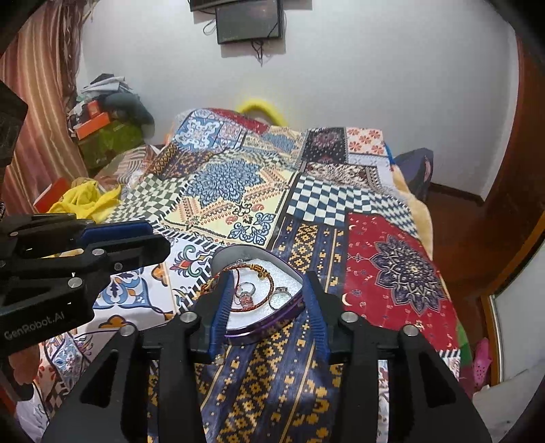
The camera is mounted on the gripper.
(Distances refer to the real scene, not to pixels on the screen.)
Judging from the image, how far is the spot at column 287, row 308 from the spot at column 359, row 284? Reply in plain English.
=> The spot at column 287, row 308 and the spot at column 359, row 284 are 8.7 centimetres apart.
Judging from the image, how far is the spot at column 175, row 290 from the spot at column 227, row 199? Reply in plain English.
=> The spot at column 175, row 290 and the spot at column 227, row 199 are 14.9 centimetres apart.
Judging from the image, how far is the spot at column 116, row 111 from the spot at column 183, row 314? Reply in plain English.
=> The spot at column 116, row 111 and the spot at column 183, row 314 are 174.2 centimetres apart.
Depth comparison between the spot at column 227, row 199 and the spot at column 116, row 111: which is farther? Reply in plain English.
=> Measured from the camera, the farther of the spot at column 227, row 199 and the spot at column 116, row 111 is the spot at column 116, row 111.
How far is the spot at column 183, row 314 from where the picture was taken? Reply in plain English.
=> The camera's distance to the spot at column 183, row 314 comes out to 7.7 centimetres.
